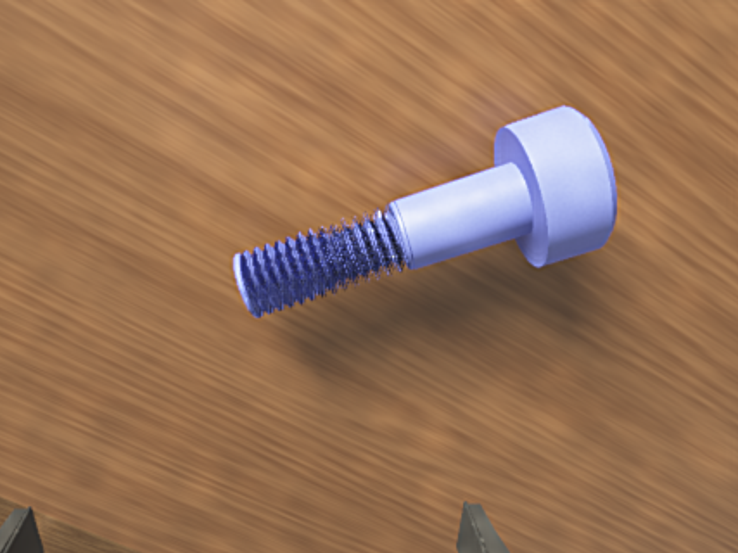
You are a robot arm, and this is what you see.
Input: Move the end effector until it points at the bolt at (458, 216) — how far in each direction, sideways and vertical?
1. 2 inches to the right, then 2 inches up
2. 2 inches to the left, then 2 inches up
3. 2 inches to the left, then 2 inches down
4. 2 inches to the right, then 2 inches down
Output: 1
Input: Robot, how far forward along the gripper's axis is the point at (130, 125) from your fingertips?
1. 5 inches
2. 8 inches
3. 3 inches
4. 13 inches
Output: 3
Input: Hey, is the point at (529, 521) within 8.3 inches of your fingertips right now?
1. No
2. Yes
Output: 2
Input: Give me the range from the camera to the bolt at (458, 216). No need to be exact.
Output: 6 inches
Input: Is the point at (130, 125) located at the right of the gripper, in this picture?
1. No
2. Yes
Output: 1
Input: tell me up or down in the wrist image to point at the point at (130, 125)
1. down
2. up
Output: 2
